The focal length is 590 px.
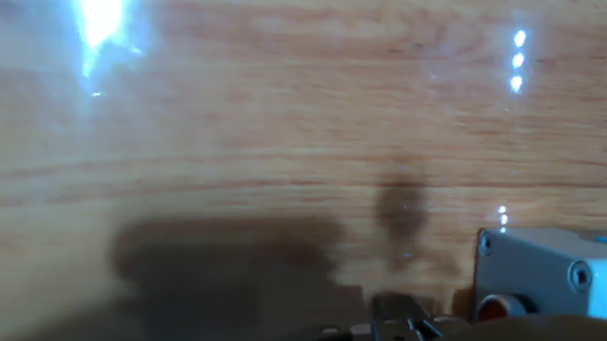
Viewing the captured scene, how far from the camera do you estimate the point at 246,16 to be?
0.809ft

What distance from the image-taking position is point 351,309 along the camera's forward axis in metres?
0.271

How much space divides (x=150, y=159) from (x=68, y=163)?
31 millimetres

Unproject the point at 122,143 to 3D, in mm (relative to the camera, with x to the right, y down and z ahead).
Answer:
(-73, -11, 236)

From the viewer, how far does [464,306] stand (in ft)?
0.947

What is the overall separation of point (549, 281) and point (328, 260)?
9.2 cm

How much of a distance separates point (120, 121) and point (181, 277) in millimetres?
69

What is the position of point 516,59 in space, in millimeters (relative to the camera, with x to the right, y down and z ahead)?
(103, -53, 286)

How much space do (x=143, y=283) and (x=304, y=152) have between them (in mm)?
88

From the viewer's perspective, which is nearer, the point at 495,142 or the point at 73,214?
the point at 73,214

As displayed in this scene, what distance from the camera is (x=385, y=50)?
0.873 feet

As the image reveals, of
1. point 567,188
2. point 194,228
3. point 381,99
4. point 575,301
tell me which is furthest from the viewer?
point 567,188

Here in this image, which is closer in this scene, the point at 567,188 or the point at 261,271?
the point at 261,271

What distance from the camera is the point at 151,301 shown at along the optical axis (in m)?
0.244

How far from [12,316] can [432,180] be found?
0.189 metres

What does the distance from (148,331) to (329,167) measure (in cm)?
10.4

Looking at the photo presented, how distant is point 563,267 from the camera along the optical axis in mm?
229

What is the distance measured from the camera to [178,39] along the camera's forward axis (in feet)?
0.785

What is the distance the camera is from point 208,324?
0.826 ft

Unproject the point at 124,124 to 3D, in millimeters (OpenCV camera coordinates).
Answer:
(-72, -19, 236)

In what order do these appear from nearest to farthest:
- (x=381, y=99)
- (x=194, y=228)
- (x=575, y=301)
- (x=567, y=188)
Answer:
1. (x=575, y=301)
2. (x=194, y=228)
3. (x=381, y=99)
4. (x=567, y=188)

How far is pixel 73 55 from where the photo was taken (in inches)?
8.98

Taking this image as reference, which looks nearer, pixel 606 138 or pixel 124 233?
pixel 124 233
